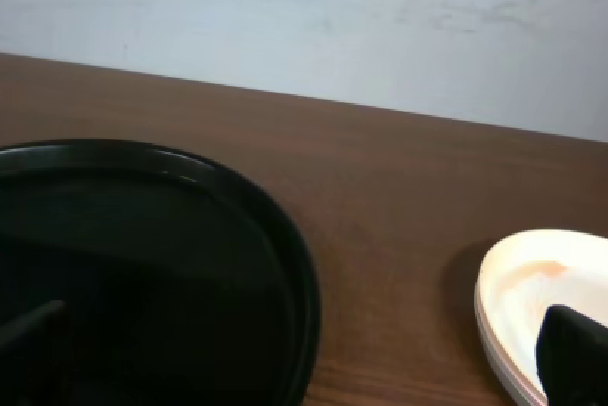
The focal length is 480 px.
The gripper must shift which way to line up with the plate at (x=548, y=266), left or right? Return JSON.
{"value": "right"}
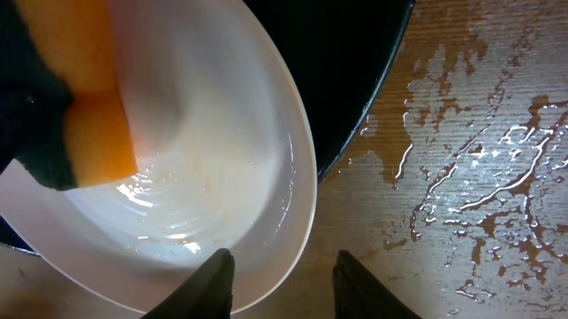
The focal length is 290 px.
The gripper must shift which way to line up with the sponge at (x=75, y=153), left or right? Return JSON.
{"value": "left"}
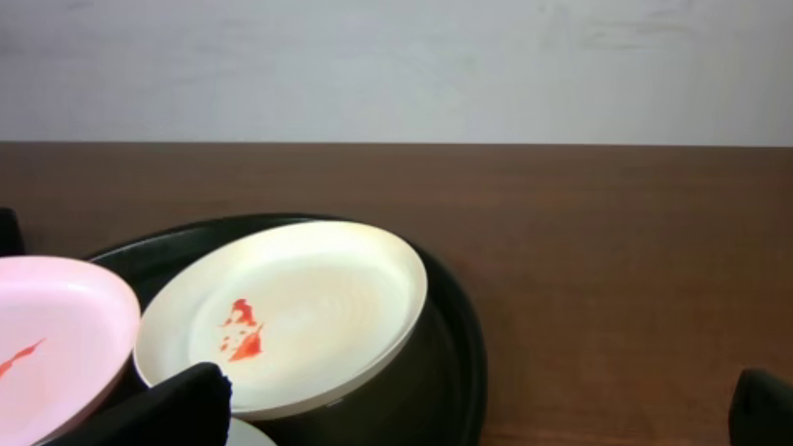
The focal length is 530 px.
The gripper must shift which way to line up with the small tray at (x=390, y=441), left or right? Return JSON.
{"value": "left"}
